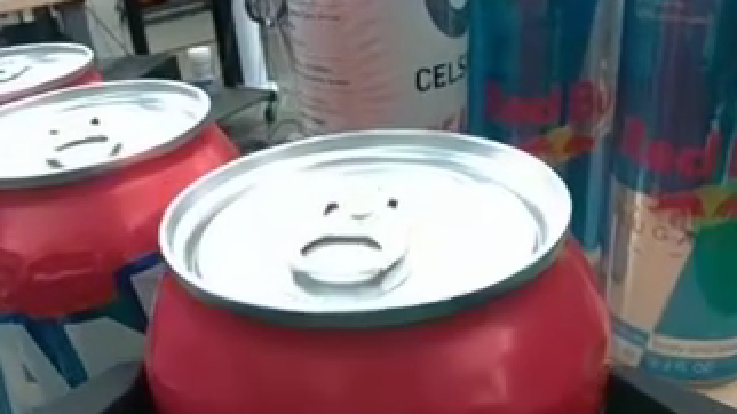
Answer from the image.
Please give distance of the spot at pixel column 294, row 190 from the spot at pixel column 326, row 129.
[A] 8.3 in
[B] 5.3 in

[B] 5.3 in

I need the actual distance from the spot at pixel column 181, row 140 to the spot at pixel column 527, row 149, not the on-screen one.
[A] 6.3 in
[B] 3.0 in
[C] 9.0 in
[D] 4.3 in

[A] 6.3 in

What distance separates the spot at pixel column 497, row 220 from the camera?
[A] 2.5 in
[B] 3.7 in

[B] 3.7 in

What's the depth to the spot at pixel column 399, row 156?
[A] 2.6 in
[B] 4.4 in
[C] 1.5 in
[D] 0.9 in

[B] 4.4 in

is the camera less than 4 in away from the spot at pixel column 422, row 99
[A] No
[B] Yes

[A] No

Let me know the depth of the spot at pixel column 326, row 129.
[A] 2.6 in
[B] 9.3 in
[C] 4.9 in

[B] 9.3 in

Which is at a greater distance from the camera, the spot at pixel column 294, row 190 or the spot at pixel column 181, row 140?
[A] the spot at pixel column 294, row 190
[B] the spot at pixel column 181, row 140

[B] the spot at pixel column 181, row 140

